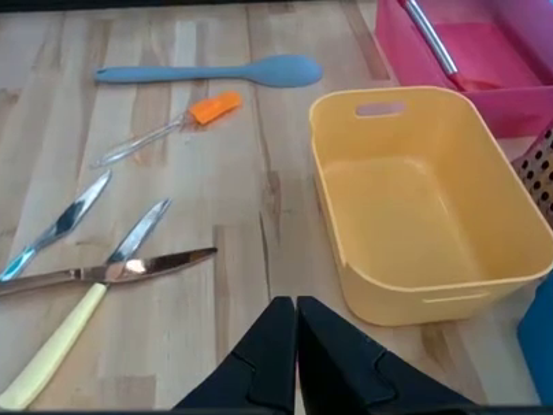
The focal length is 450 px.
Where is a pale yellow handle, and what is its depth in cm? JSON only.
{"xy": [25, 388], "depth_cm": 30.3}
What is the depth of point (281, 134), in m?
0.474
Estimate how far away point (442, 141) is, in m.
0.422
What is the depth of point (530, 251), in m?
0.315
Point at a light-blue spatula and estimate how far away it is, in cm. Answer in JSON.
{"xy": [284, 70], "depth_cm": 53.6}
